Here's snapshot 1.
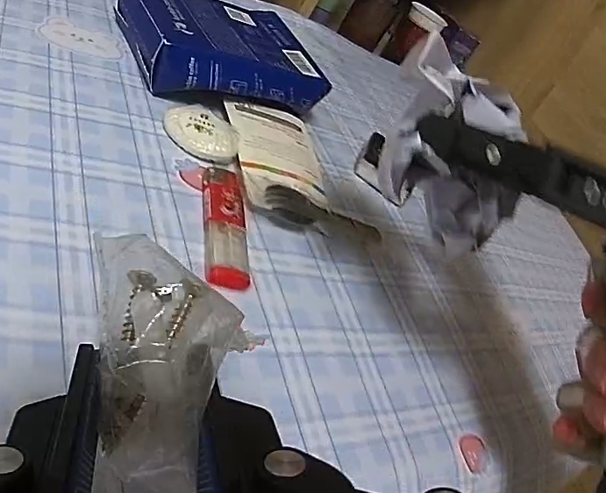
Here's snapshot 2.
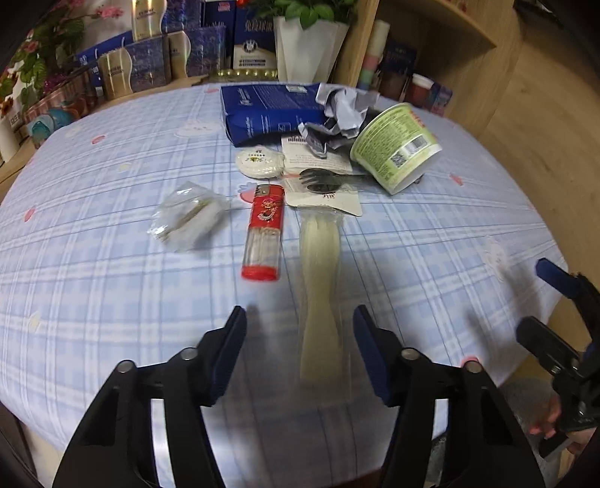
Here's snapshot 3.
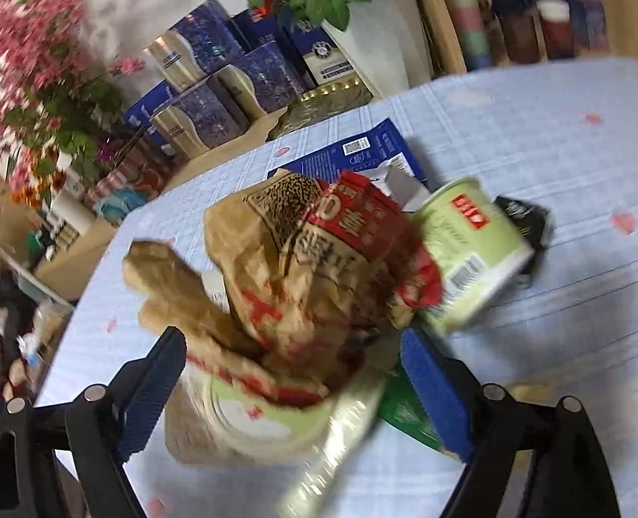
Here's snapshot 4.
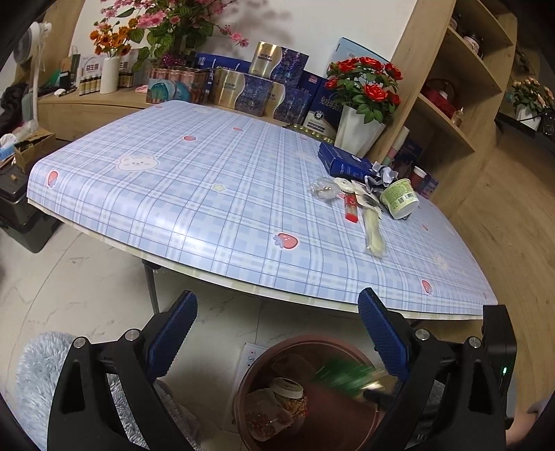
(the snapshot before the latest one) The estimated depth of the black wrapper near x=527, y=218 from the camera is 7.5 in.
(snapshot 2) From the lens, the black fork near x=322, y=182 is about 7.4 in away.
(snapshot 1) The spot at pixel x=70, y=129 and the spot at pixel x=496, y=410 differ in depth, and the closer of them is the spot at pixel x=70, y=129.
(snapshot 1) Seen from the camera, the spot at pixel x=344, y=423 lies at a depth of 9.9 in.
